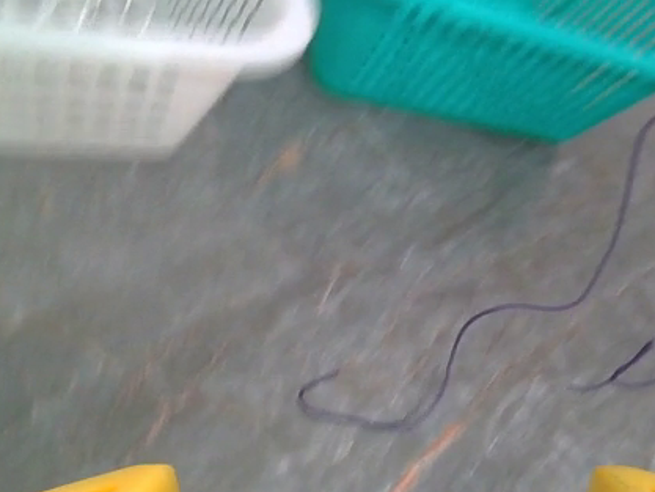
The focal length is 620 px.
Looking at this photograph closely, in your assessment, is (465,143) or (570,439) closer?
(570,439)

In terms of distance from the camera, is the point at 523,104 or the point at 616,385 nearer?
the point at 616,385

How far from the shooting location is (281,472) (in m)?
0.25

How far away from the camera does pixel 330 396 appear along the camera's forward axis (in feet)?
0.90

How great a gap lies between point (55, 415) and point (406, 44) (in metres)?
0.23

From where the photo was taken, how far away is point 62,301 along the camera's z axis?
0.850 ft

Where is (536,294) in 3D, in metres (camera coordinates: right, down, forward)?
(0.122, 0.028, 0.352)

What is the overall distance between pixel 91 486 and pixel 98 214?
0.22 m

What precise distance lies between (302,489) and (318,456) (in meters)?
0.01

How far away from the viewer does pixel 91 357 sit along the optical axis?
0.25 meters

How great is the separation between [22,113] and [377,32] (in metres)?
0.17

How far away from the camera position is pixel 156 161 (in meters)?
0.31

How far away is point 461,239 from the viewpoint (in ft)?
1.16

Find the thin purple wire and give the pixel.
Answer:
(509, 307)

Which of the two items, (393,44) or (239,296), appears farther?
(393,44)

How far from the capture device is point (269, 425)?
26.0 cm

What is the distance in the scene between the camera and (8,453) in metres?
0.22

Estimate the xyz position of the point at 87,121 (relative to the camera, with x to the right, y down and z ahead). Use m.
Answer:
(-0.099, -0.051, 0.264)
